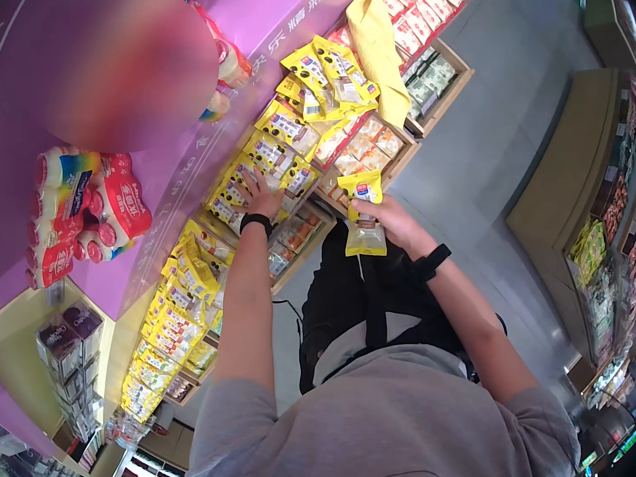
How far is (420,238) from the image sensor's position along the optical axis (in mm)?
359

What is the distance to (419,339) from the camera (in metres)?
0.36

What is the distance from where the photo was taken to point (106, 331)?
414mm

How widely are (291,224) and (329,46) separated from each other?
0.57 metres

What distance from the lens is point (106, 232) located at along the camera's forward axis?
24.5 centimetres

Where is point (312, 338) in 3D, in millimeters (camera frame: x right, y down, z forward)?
(-9, 183, 452)

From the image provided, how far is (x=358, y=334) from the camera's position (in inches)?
14.65

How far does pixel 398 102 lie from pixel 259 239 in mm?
368

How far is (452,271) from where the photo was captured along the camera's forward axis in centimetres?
33.0

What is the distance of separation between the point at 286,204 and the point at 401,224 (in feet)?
1.01

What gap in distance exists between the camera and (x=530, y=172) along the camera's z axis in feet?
3.67

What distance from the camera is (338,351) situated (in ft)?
1.22

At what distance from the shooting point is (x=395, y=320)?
380mm

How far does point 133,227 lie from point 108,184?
0.07 m

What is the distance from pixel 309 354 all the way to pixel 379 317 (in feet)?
0.48

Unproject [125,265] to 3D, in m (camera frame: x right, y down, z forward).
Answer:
(-0.328, 0.050, 0.357)

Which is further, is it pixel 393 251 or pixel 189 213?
pixel 189 213

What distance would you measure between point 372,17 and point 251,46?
30.4 centimetres

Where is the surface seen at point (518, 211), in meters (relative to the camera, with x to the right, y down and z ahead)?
(1.174, -0.140, 1.182)
